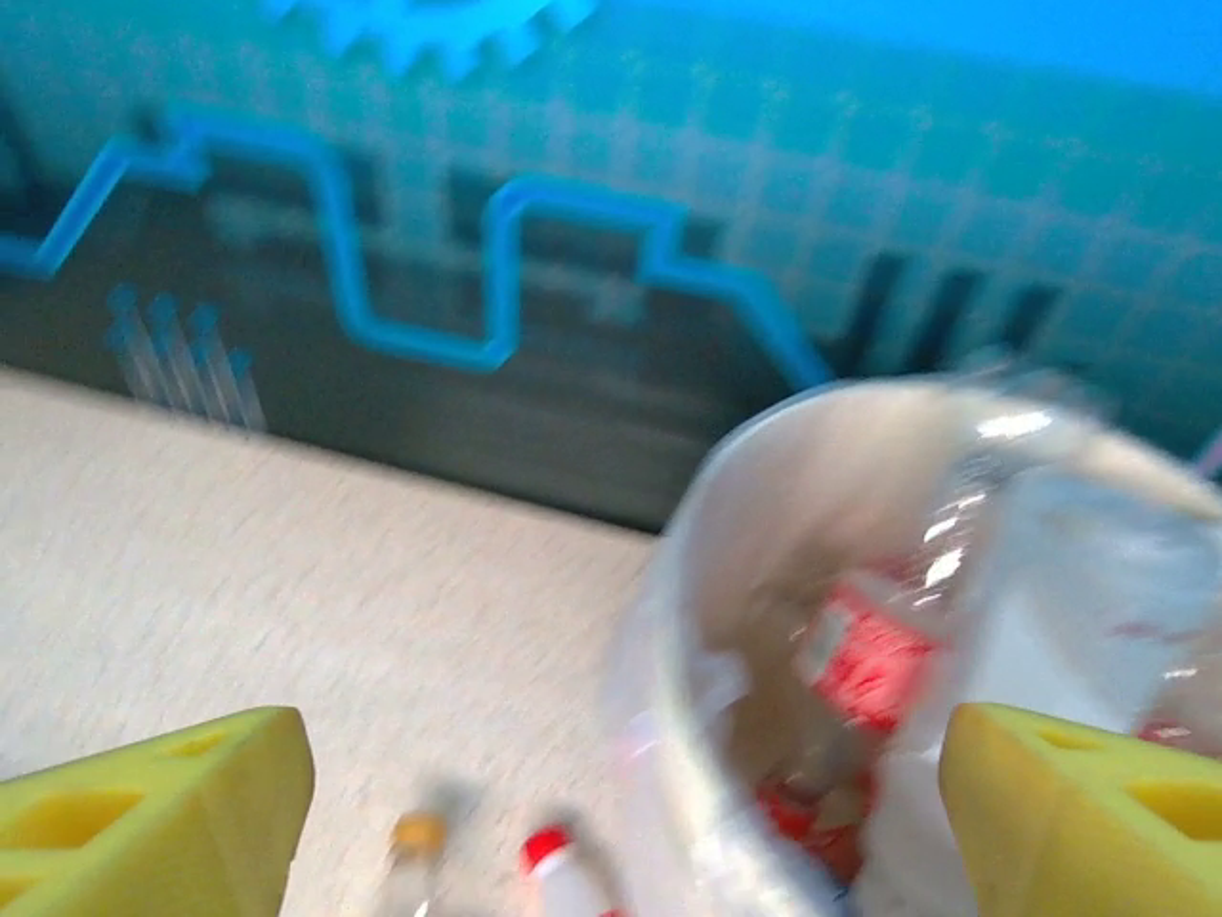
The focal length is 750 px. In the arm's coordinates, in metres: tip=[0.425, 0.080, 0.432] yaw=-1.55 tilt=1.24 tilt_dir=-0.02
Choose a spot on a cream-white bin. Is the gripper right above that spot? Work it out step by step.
Cream-white bin: pixel (764, 575)
Going straight down, the gripper lands: below the image
Gap right in the image ≈ 0.104 m
Gap up in the image ≈ 0.202 m
Image right, in the arm's axes = (cos(yaw), sin(yaw)) = (cos(-1.55), sin(-1.55)) = (0.021, -1.000)
Image up, in the arm's axes = (-sin(yaw), cos(yaw)) = (1.000, 0.021)
Move = gap right × image right + gap up × image up = 0.104 × (0.021, -1.000) + 0.202 × (1.000, 0.021) = (0.204, -0.100) m
Target = tip + move = (0.425, 0.080) + (0.204, -0.100) = (0.629, -0.020) m
Length of the move = √(0.204² + (-0.100)²) = 0.227 m
Lined up (within 0.02 m)? 0.227 ≥ 0.02, so no
